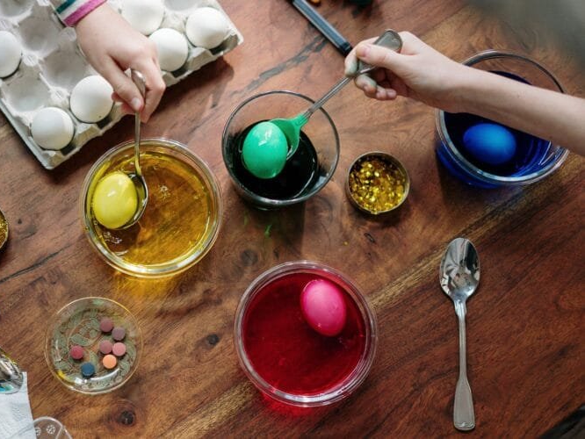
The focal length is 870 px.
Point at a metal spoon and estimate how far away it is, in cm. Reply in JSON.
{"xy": [458, 292], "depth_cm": 85.3}
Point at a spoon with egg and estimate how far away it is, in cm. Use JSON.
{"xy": [287, 131], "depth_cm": 82.5}
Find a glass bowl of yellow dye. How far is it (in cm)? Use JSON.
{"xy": [164, 212], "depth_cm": 86.3}
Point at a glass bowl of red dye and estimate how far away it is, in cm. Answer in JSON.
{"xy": [297, 341], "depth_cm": 84.5}
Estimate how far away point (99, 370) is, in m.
0.850
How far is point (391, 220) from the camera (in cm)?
86.7
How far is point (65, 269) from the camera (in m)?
0.853
